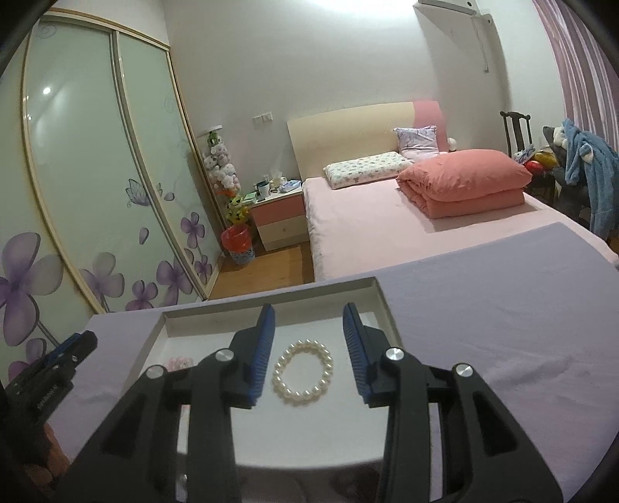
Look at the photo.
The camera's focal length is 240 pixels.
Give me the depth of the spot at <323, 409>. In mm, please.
182
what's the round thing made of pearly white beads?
it looks like a pearl bracelet.
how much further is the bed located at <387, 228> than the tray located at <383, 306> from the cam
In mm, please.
780
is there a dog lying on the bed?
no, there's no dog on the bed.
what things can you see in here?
there's a bed with pillows and a folded quilt, a nightstand, a wardrobe, a chair, a curtain, a bin, and a white tray with a beaded ring in it, plus the gripper's dark fingers.
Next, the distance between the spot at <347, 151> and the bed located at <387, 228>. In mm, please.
1152
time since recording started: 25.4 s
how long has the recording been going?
it's been going for 25.4 s.
